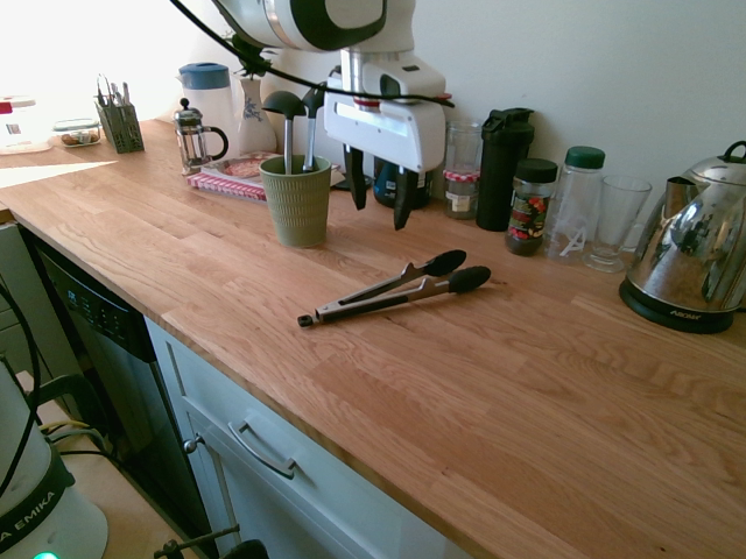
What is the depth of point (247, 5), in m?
0.47
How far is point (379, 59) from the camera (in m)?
0.51
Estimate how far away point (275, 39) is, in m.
0.49
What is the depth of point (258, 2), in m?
0.46
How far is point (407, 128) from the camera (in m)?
0.53
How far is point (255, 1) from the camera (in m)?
0.46
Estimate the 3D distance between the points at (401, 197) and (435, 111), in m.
0.12
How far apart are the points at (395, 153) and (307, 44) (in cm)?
15.9
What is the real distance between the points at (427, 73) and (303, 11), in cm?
15.5
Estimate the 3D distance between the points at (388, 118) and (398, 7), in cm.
11.5
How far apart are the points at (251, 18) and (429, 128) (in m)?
0.22
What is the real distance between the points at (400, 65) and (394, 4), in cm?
6.0
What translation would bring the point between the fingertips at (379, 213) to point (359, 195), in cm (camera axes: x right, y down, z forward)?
-2.9, -2.9, 1.4
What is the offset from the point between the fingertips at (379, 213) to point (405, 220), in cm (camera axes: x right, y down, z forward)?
3.5, 1.4, -3.1
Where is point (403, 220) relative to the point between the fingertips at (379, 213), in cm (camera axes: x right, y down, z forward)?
3.3, 1.4, -3.2
